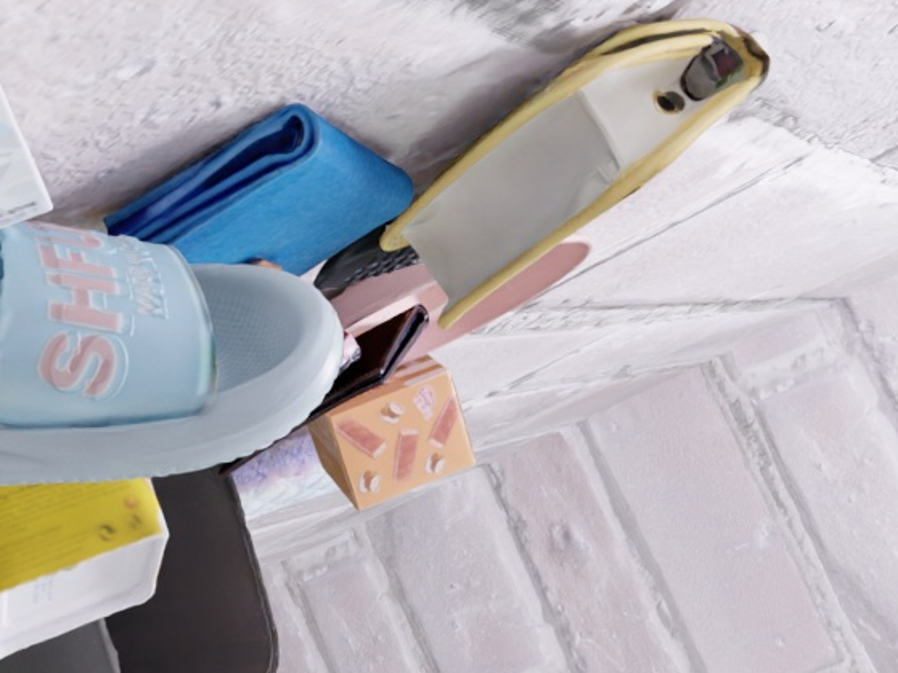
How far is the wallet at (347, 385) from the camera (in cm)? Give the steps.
Endpoints: (222, 472), (426, 309)
Real size ≈ 14.8 cm
Size in the image = √((426 - 222)² + (472 - 309)²) = 261 px
Focal length ≈ 1470 px
Depth = focal length × real size / size in the image = 1470 × 14.8 / 261 = 83.4 cm
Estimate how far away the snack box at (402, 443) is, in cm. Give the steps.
Endpoints: (320, 462), (460, 405)
Real size ≈ 10.9 cm
Size in the image = √((460 - 320)² + (462 - 405)²) = 151 px
Depth = focal length × real size / size in the image = 1470 × 10.9 / 151 = 106.1 cm
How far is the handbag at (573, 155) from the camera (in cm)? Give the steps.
Endpoints: (420, 264), (736, 27)
Real size ≈ 18.1 cm
Size in the image = √((736 - 420)² + (264 - 27)²) = 395 px
Depth = focal length × real size / size in the image = 1470 × 18.1 / 395 = 67.4 cm
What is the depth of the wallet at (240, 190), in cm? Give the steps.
Endpoints: (107, 229), (413, 184)
Real size ≈ 12.6 cm
Size in the image = √((413 - 107)² + (229 - 184)²) = 309 px
Depth = focal length × real size / size in the image = 1470 × 12.6 / 309 = 59.9 cm
